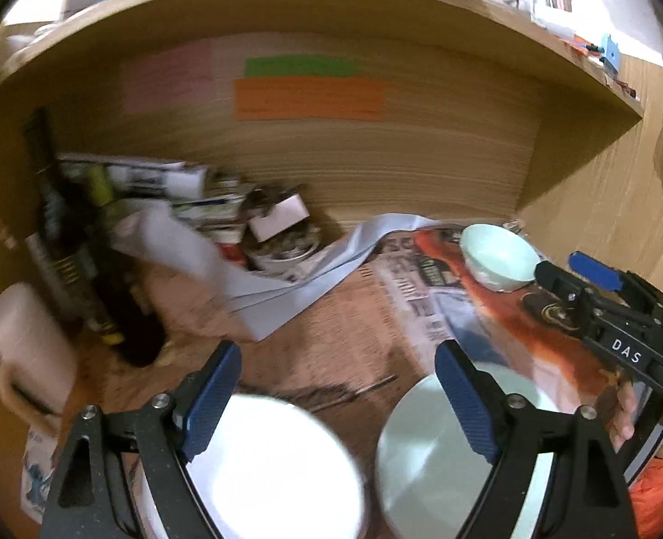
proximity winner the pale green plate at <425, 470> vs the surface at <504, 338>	The pale green plate at <425, 470>.
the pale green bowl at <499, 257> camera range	426 mm.
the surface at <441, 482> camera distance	165 mm.
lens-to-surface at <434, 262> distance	427 mm.
